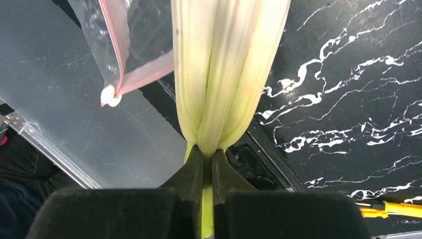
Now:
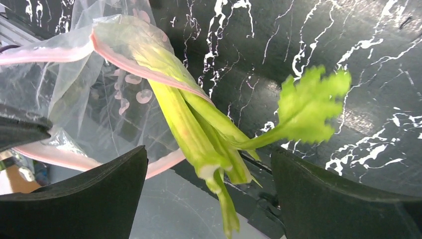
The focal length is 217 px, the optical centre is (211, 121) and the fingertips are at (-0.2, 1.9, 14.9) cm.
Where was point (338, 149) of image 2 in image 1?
[310, 131]
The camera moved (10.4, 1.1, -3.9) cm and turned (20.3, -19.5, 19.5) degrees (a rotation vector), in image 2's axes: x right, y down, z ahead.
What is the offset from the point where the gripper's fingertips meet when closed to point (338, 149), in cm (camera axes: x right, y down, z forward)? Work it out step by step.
In image 1: (310, 131)
Lens distortion: small
Without the rotation = (310, 131) rotated by (-20.3, 19.5, -19.5) degrees = (443, 163)
Parallax in x = 443 - 338 = 105 px
Pixels from centre = 443 - 211 = 232 px
Depth = (focal length * move right - pixels from centre * move ahead) / parallax = (217 * 10.4 - 232 * (-3.9)) / 105 = (2256.8 - (-904.8)) / 105 = 3161.6 / 105 = 30.1 cm
Right of the camera ~ 17.8 cm
Down from the camera ~ 3.9 cm
From the fingertips = (right, down, depth) - fingertips = (17.8, 3.9, 30.1) - (-0.2, 1.9, 14.9) = (18.0, 2.0, 15.2) cm
Between the fingers? no
